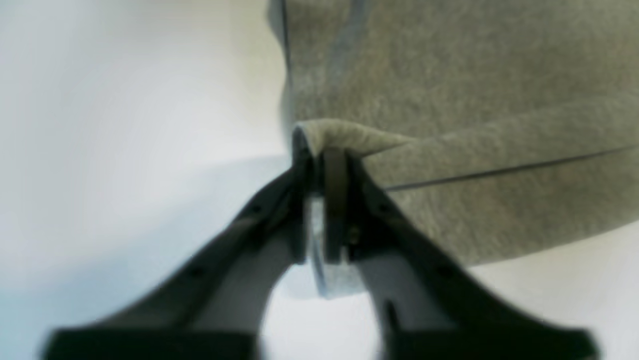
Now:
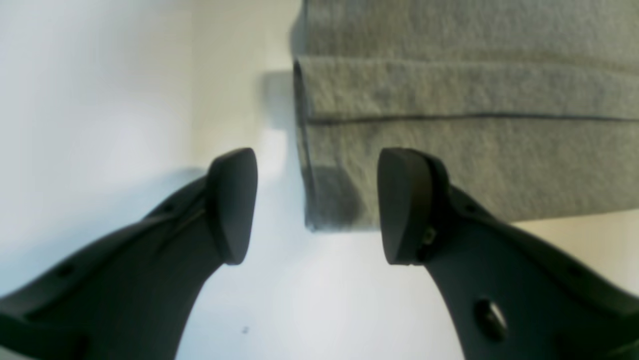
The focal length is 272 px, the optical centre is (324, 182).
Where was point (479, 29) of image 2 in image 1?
[462, 64]
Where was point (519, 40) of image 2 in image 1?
[506, 67]
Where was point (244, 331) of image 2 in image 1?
out of view
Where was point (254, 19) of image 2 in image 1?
[243, 98]
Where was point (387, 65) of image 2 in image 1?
[374, 119]
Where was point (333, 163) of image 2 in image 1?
hidden
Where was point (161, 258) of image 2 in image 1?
on the gripper
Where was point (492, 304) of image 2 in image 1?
on the gripper
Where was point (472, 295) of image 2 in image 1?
on the gripper
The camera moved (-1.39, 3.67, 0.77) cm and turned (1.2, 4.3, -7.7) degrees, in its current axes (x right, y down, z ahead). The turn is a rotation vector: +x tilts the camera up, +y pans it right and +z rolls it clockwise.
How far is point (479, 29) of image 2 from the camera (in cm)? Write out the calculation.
In image 1: (462, 64)
Lens distortion: small
Without the rotation = (462, 64) rotated by (-1.2, -4.3, 7.7) degrees = (450, 92)
Shift in y = 92 - 29 = 63 px
Pixels from centre = 92 - 182 = -90 px
Depth = (focal length · move down - pixels from centre · move ahead) / shift = (272 · 3.67 - (-90) · 0.77) / 63 = (998.24 - (-69.3)) / 63 = 1067.54 / 63 = 16.9 cm
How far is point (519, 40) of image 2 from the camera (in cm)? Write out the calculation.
In image 1: (506, 67)
Lens distortion: small
Without the rotation = (506, 67) rotated by (-1.2, -4.3, 7.7) degrees = (489, 101)
Shift in y = 101 - 40 = 61 px
Pixels from centre = 101 - 182 = -81 px
Depth = (focal length · move down - pixels from centre · move ahead) / shift = (272 · 3.67 - (-81) · 0.77) / 61 = (998.24 - (-62.37)) / 61 = 1060.61 / 61 = 17.4 cm
